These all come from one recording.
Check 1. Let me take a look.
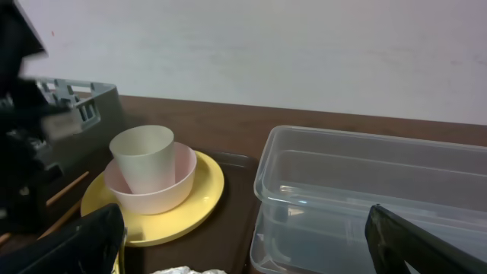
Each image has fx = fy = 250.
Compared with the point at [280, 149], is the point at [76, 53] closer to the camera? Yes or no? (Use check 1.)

No.

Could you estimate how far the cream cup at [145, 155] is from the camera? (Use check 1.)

Roughly 27.7 cm.

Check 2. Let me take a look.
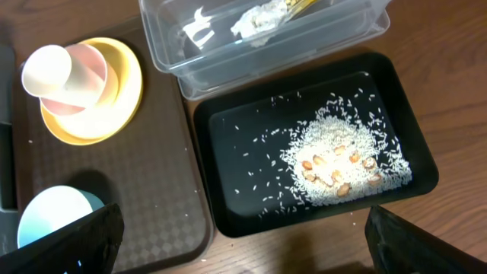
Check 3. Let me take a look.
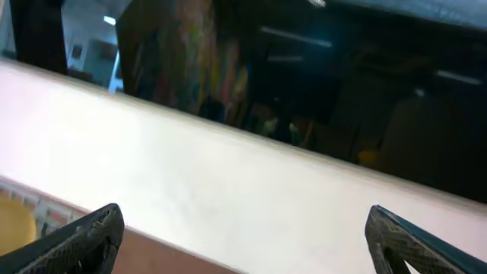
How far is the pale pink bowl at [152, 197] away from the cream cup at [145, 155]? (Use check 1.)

Roughly 5.0 cm.

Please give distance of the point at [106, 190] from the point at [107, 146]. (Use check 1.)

Roughly 14.5 cm.

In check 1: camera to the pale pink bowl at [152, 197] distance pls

Roughly 28.8 cm.

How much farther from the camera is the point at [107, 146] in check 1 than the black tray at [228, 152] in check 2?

9.1 cm.

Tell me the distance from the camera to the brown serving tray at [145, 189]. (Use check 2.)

Roughly 37.0 cm.

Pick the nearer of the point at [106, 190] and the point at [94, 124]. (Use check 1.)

The point at [106, 190].

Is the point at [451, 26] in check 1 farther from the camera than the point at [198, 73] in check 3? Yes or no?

No.

